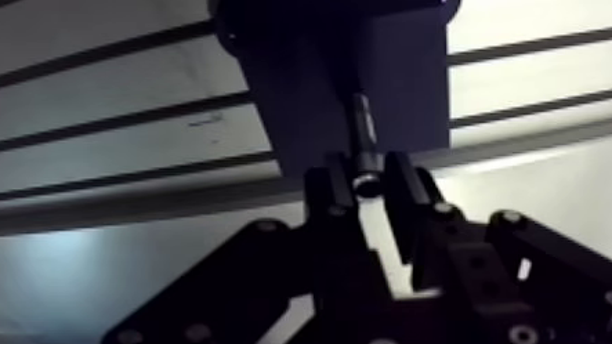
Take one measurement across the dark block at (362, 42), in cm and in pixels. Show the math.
Real size ≈ 7.5 cm
Edge pixels: (244, 73), (449, 21)
Apparent size = sqrt((449 - 244)^2 + (73 - 21)^2) = 211 px
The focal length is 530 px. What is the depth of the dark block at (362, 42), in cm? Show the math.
Distance = focal length * real size / apparent size = 530 * 7.5 / 211 = 18.8 cm
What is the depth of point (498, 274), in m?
0.100
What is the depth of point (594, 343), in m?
0.088
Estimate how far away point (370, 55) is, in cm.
18.6
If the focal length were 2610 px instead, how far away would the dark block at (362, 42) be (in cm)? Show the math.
Distance = focal length * real size / apparent size = 2610 * 7.5 / 211 = 92.8 cm
